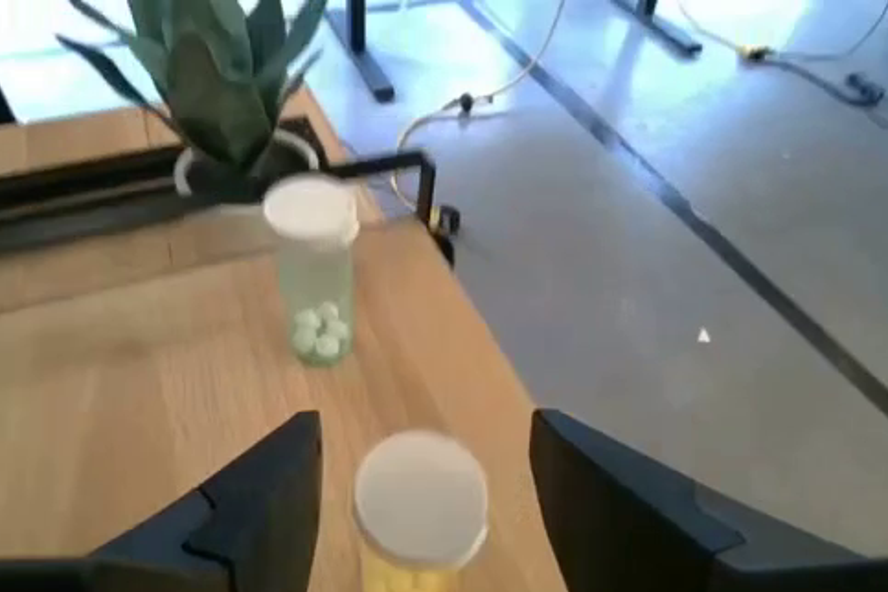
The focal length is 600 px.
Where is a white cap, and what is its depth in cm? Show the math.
Pixel: (418, 477)
Opposite edges: (421, 431), (421, 565)
Size in pixels = 565 − 431 = 134 px
Physical size ≈ 2.5 cm
Depth = focal length × physical size / size in pixels = 600 × 2.5 / 134 = 11.2 cm
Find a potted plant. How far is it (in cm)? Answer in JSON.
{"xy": [217, 107], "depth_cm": 32.8}
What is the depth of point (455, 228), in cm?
172.6
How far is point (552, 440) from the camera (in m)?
0.095
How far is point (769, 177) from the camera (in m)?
1.947
